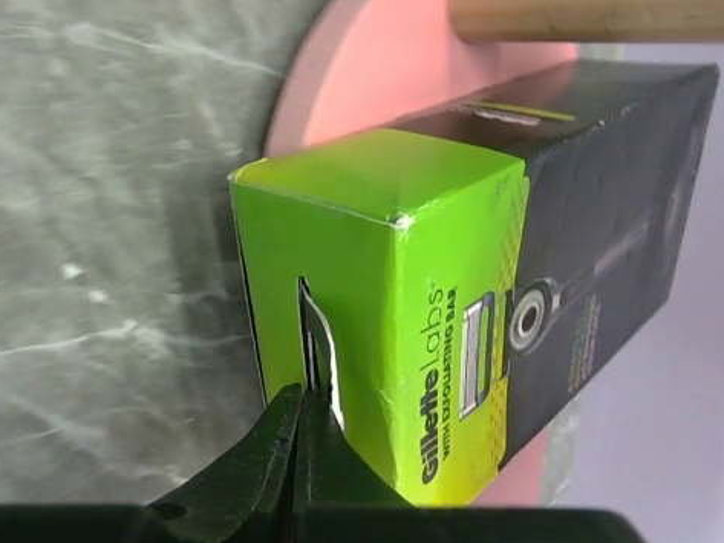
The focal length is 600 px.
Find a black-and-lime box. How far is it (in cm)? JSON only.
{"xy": [421, 245], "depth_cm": 12.3}
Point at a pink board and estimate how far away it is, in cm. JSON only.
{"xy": [383, 57], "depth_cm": 17.1}
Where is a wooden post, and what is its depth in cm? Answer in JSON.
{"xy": [502, 0], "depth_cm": 17.1}
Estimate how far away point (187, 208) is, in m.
0.174
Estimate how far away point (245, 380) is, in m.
0.212
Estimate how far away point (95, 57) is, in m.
0.143
